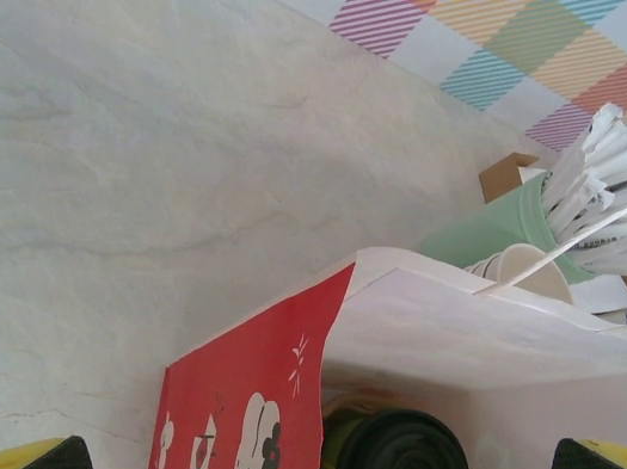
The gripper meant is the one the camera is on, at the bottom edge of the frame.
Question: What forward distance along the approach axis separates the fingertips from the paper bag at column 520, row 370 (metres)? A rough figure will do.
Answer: 0.16

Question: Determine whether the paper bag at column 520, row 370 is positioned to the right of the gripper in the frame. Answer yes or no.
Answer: yes

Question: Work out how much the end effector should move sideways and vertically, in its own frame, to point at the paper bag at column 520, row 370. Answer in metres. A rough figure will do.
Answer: right 0.12; down 0.10

